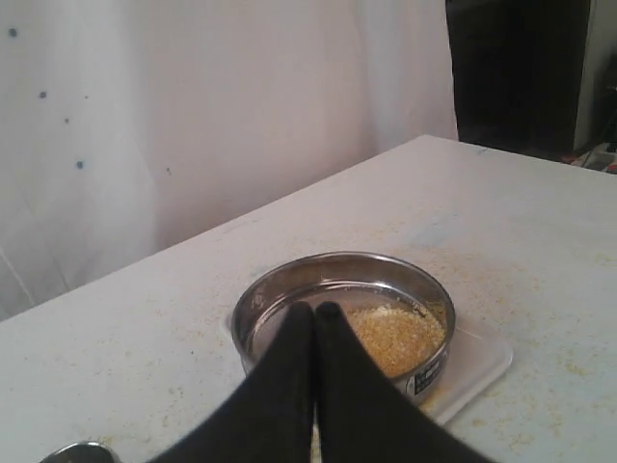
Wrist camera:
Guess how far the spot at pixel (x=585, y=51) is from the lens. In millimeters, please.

The depth is 1219 millimeters.

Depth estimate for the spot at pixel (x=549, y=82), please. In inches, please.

Estimated at 52.0 inches.

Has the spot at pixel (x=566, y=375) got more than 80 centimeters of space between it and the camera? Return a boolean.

False

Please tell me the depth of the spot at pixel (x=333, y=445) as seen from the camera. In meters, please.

Close to 0.063 meters.

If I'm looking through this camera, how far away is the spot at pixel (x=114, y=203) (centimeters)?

Somewhere near 71.1 centimeters.

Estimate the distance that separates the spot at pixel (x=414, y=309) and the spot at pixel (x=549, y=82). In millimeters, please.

Somewhere around 1079 millimeters.

